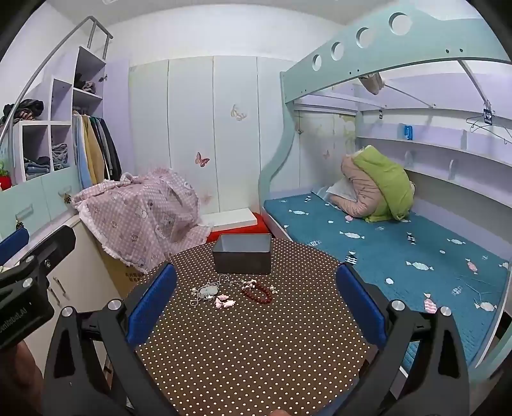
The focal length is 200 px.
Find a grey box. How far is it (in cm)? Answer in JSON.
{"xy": [237, 253], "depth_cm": 46.2}
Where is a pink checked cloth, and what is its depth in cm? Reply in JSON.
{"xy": [143, 220], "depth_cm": 90.4}
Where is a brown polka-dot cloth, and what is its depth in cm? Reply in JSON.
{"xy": [248, 358], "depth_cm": 25.5}
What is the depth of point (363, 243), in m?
1.056
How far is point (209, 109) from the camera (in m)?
1.505
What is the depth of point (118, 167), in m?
1.305
